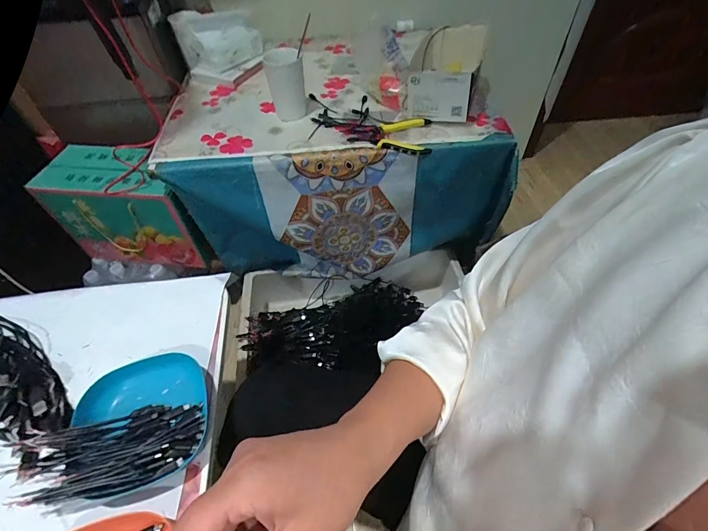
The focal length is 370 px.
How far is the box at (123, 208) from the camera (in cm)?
89.2
